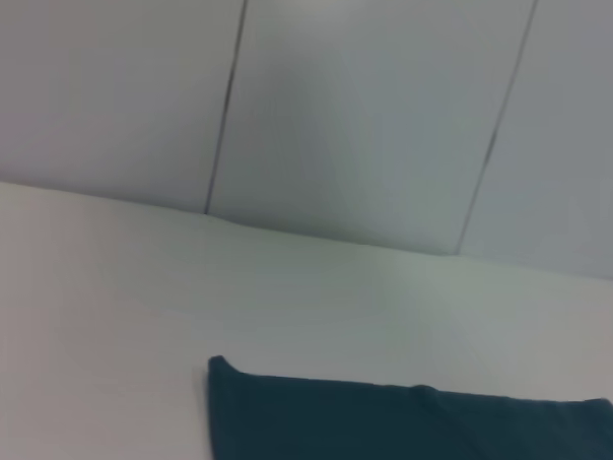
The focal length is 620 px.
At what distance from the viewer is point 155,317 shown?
543 mm

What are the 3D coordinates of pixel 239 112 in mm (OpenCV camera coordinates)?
(-91, -158, 831)

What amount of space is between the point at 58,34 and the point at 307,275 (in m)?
0.415

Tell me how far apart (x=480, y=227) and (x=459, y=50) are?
0.274 m

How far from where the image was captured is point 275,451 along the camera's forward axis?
400mm

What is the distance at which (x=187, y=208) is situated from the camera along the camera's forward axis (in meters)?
0.862

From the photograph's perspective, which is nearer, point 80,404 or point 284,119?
point 80,404

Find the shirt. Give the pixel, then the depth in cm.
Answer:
(411, 429), 46.6 cm

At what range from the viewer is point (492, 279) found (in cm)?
90.4

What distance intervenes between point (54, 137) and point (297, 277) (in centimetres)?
35.8

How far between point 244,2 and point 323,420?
54.9cm

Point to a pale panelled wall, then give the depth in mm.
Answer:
[369,106], 866 mm

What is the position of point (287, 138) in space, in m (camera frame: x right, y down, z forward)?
(-0.026, -0.127, 0.857)

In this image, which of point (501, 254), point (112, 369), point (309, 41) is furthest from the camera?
point (501, 254)

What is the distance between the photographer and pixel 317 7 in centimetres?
80.6

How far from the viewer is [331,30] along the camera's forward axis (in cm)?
82.0

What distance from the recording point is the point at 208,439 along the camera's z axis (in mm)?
401

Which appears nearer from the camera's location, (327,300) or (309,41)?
(327,300)

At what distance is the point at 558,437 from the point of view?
1.669 feet
